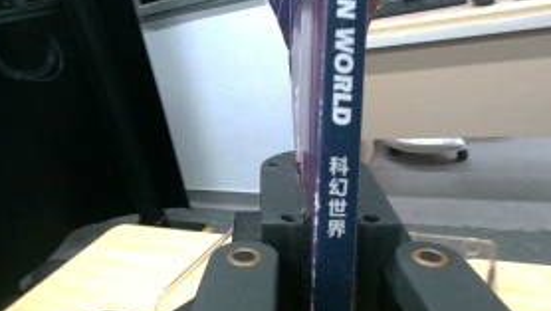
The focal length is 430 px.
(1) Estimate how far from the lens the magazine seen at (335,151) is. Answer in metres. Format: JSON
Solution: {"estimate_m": 0.07}
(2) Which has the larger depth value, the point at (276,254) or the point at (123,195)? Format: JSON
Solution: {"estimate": "point at (123,195)"}
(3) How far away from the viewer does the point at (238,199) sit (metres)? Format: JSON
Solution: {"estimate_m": 2.05}
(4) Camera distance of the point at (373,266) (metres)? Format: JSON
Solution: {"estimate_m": 0.08}
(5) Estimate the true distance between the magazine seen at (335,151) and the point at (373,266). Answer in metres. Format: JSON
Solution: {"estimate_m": 0.03}
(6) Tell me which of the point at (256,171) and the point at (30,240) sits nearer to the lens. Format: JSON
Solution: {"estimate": "point at (30,240)"}
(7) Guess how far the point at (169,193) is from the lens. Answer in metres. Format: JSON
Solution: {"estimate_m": 1.94}
